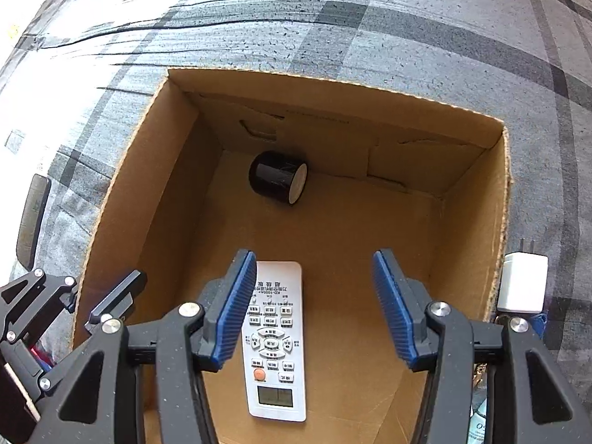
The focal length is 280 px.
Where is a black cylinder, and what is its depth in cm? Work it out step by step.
Pixel: (278, 177)
Edge pixels: (270, 197), (284, 153)
Span in the image = sqrt((284 - 270)^2 + (197 - 153)^2) = 46 px
Physical span: about 3.6 cm
Depth = focal length * physical span / span in the image = 280 * 3.6 / 46 = 21.9 cm
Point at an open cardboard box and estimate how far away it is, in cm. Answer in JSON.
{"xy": [499, 195], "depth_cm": 11.5}
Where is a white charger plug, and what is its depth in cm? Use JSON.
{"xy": [524, 284], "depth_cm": 17.1}
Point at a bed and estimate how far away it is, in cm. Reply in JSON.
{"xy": [412, 4], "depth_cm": 30.5}
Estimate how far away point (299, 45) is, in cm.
29.6
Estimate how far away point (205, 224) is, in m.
0.238
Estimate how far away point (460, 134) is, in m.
0.135
